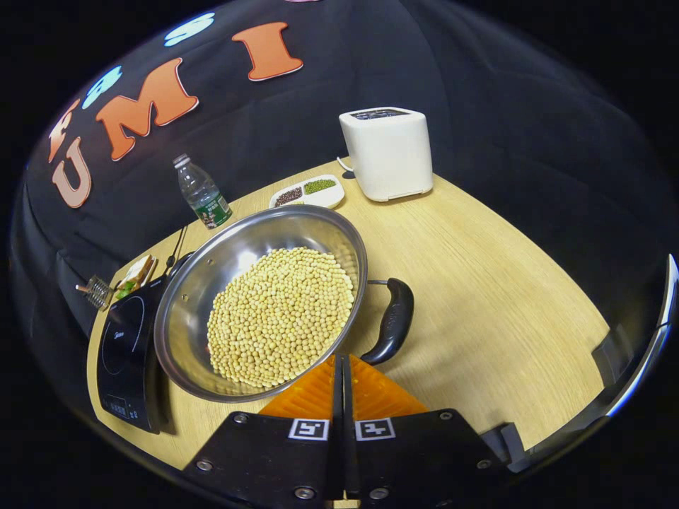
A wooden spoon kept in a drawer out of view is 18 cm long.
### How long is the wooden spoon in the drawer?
18 cm

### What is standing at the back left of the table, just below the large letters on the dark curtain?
It is a clear plastic bottle with a green label.

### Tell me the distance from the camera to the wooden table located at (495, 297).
~18.2 cm

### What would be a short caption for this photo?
Robot gripper at a cooking table

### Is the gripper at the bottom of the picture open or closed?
Closed

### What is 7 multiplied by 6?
42

